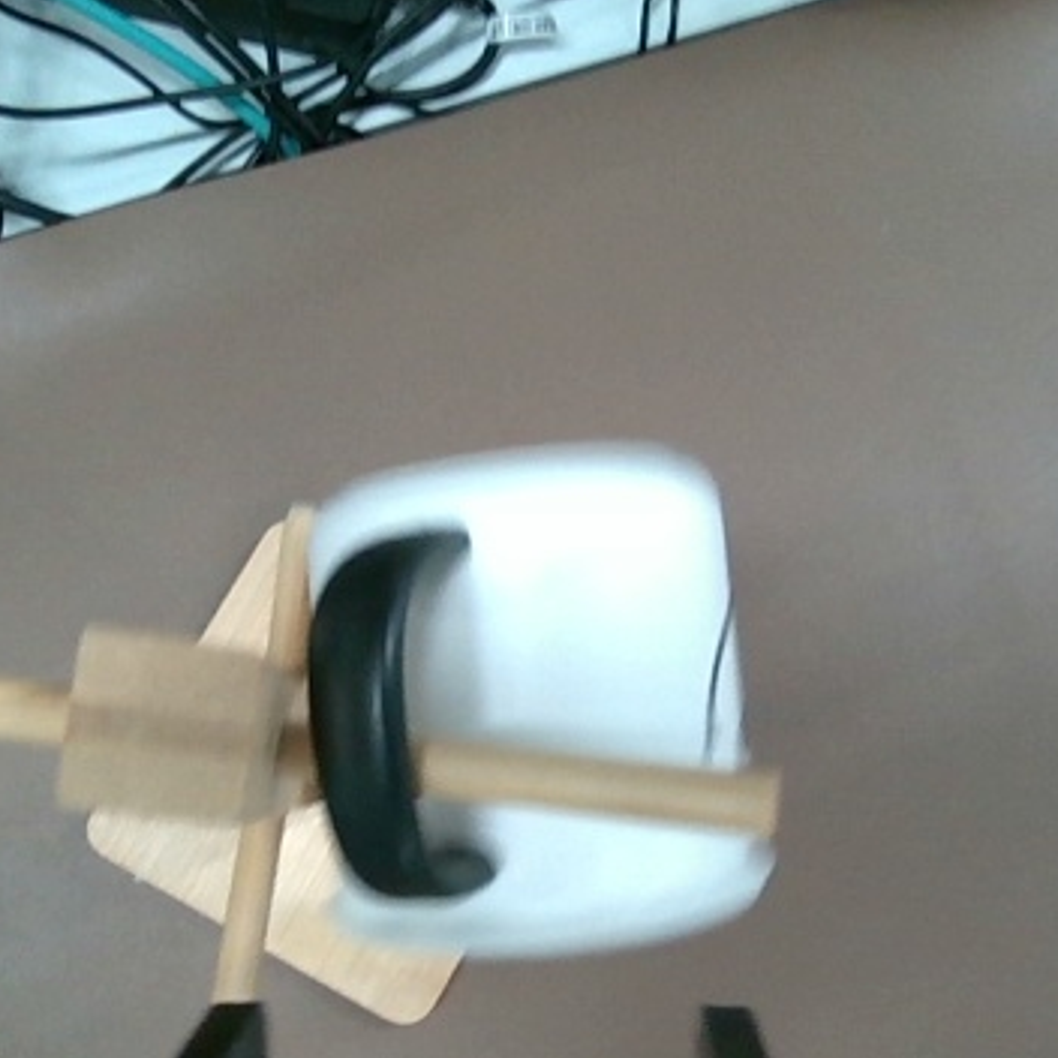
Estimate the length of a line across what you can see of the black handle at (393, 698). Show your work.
Real size ≈ 5.4 cm
Opposite edges: (382, 543), (408, 897)
Size in pixels = √((408 - 382)² + (897 - 543)²) = 355 px
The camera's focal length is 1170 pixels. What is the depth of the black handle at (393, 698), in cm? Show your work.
Distance = focal length × real size / size in pixels = 1170 × 5.4 / 355 = 17.8 cm
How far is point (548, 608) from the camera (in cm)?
20.8
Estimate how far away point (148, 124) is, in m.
0.524
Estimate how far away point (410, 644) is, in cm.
20.1
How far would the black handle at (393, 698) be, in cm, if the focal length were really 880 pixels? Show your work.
Distance = focal length × real size / size in pixels = 880 × 5.4 / 355 = 13.4 cm
